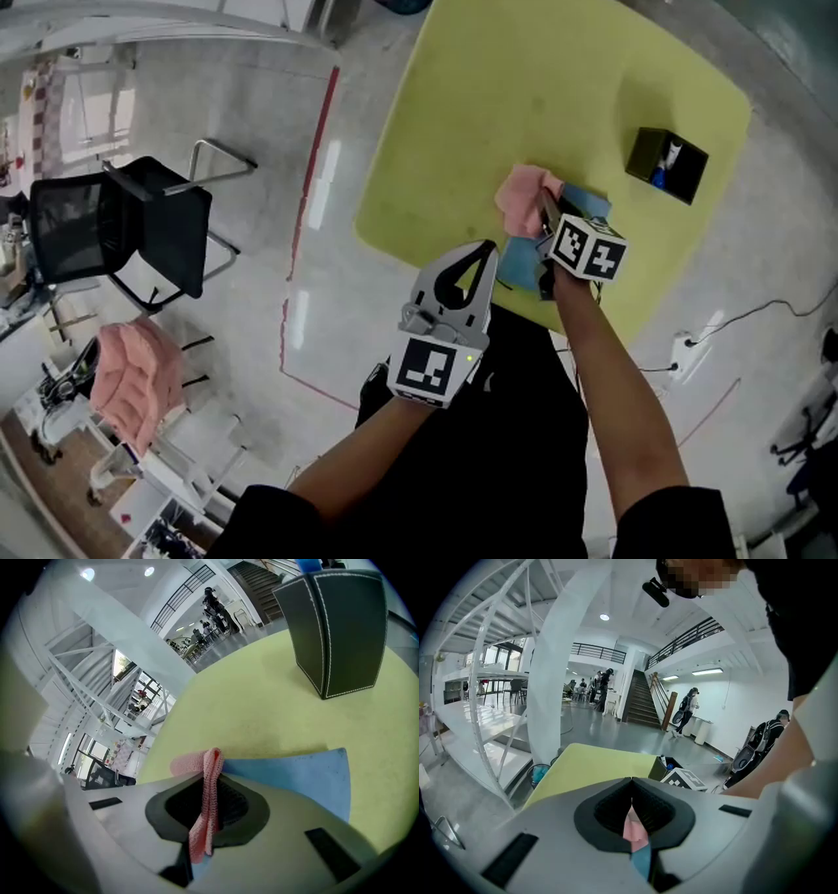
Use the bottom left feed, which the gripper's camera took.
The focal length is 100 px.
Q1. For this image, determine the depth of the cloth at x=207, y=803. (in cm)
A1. 8 centimetres

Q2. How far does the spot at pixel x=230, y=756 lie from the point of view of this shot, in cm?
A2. 12 centimetres

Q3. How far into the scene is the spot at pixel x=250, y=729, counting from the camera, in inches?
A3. 5 inches

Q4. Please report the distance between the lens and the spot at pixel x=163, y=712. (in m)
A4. 2.11 metres

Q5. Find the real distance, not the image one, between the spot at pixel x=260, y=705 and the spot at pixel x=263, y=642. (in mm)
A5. 221 millimetres

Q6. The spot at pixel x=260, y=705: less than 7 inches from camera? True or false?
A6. True

